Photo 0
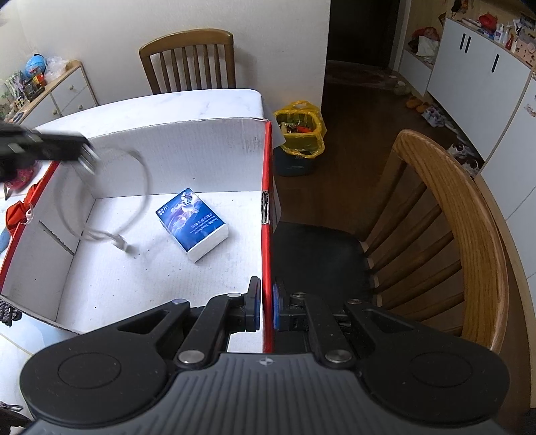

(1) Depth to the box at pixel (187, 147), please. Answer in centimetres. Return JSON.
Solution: {"answer_cm": 25.7}
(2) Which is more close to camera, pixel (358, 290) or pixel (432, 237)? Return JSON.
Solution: {"answer": "pixel (358, 290)"}
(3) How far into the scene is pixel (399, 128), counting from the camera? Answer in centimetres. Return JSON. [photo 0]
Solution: {"answer_cm": 163.7}
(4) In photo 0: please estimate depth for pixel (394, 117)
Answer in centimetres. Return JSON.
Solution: {"answer_cm": 171.4}
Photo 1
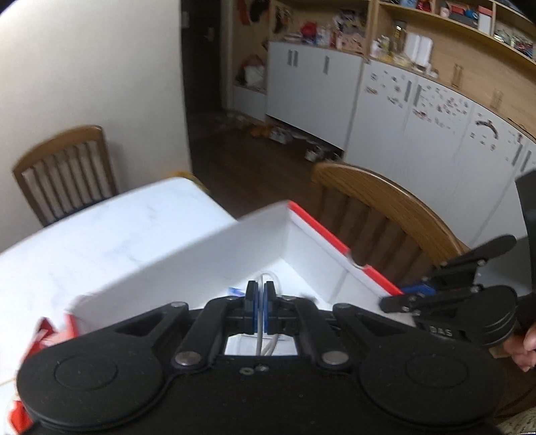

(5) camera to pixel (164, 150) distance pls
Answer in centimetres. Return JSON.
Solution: {"answer_cm": 117.2}
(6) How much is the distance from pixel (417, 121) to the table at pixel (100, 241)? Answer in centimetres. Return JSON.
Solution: {"answer_cm": 171.5}
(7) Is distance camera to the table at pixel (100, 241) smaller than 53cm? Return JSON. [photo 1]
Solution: {"answer": true}
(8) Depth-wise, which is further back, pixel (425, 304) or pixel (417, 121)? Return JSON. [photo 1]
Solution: {"answer": "pixel (417, 121)"}
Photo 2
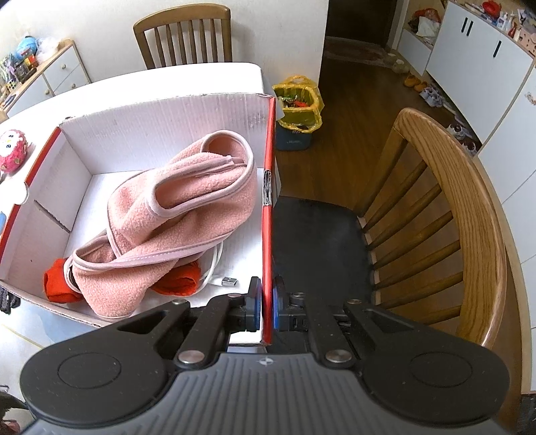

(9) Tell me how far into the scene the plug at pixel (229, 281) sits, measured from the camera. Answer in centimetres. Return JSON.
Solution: {"answer_cm": 23.2}
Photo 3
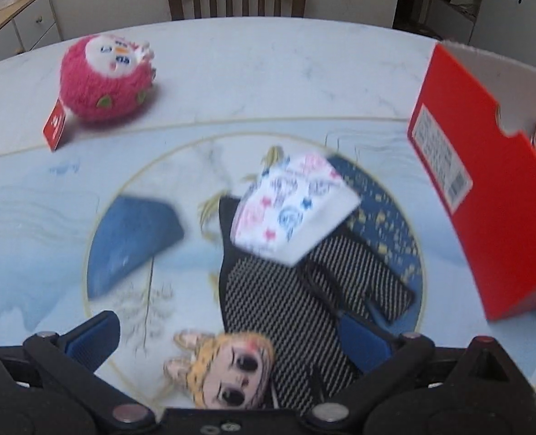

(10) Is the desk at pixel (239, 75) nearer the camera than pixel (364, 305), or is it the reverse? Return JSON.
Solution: {"answer": "pixel (364, 305)"}
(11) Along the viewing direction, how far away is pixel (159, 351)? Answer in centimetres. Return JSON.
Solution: {"answer_cm": 18.8}
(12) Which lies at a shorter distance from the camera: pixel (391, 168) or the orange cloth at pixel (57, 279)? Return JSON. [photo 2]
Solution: {"answer": "orange cloth at pixel (57, 279)"}
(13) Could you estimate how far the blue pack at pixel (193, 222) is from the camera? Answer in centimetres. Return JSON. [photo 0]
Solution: {"answer_cm": 26.0}
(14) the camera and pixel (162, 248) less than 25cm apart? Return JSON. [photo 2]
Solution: {"answer": true}
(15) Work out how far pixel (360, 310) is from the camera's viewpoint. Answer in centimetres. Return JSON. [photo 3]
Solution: {"answer_cm": 21.0}
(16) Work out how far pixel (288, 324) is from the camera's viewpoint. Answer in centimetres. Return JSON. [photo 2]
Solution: {"answer_cm": 9.4}
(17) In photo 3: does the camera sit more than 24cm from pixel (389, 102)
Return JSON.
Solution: {"answer": true}
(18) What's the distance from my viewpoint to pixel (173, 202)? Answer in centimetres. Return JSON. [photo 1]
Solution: {"answer_cm": 45.6}
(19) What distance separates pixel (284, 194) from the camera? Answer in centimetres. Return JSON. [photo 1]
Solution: {"answer_cm": 174.4}
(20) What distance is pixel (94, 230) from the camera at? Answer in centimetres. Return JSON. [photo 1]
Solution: {"answer_cm": 38.9}
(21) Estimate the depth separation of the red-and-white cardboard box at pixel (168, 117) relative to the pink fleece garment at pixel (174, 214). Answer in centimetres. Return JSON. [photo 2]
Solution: {"answer_cm": 5.8}
